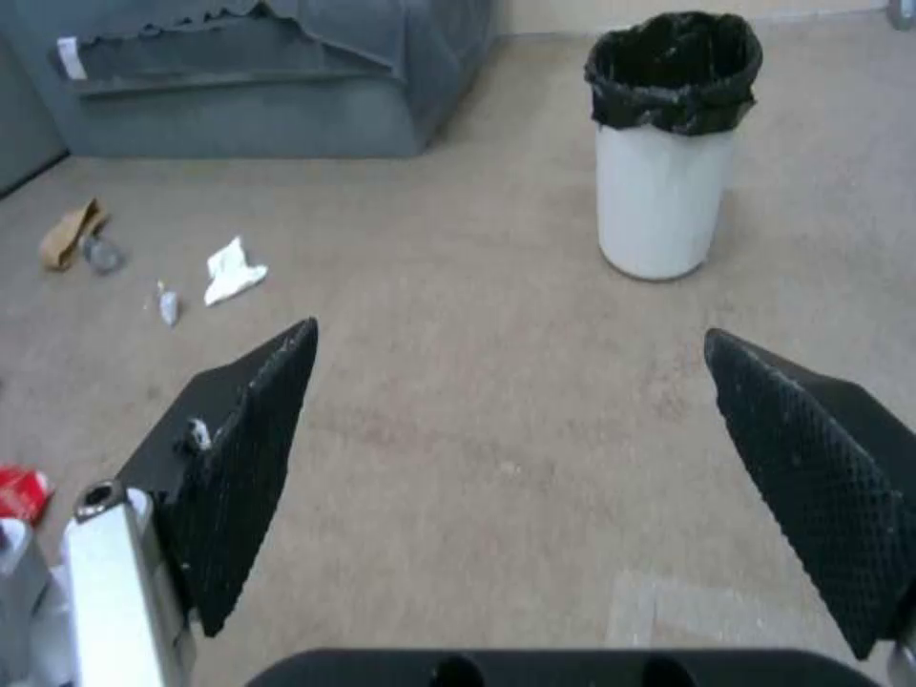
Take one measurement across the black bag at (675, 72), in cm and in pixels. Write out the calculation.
Physical span ≈ 22.7 cm
Opposite edges: (586, 67), (754, 78)
Apparent span = √((754 - 586)² + (78 - 67)²) = 168 px
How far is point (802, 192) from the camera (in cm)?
87.2
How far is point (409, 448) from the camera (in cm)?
67.0
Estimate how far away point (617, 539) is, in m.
0.538
